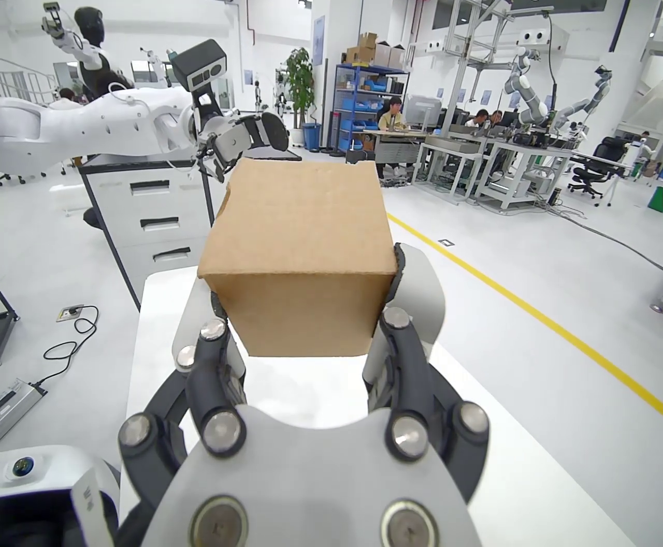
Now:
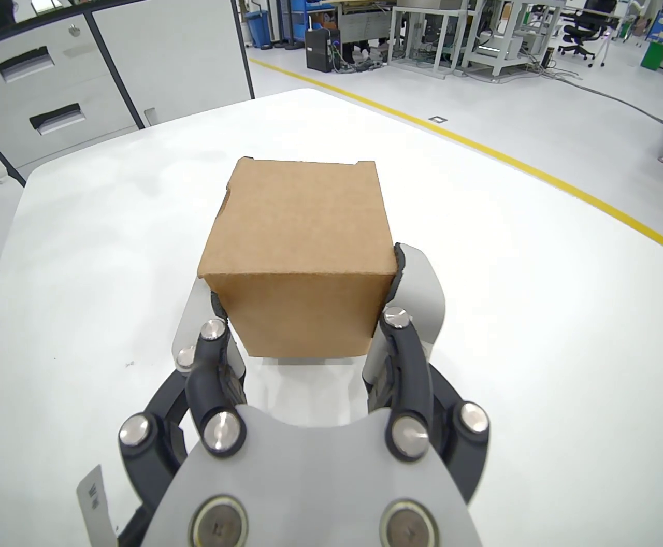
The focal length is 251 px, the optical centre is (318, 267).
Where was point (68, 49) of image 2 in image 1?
[183, 185]
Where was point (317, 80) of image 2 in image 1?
hidden
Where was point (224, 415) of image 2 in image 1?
on the gripper
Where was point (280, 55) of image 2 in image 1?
[324, 159]
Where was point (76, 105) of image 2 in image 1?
[176, 218]
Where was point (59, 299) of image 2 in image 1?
hidden
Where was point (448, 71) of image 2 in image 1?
[462, 198]
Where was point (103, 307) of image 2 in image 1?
hidden
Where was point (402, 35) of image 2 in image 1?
[427, 160]
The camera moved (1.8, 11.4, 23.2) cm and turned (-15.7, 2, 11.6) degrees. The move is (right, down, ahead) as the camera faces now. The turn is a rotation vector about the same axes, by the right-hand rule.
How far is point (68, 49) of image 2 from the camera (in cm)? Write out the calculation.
In image 1: (183, 185)
Lens distortion: too large to triangulate
Depth ~ 52.9 cm
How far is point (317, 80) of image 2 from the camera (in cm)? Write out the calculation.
In image 1: hidden, so can't triangulate
Depth ~ 278.8 cm
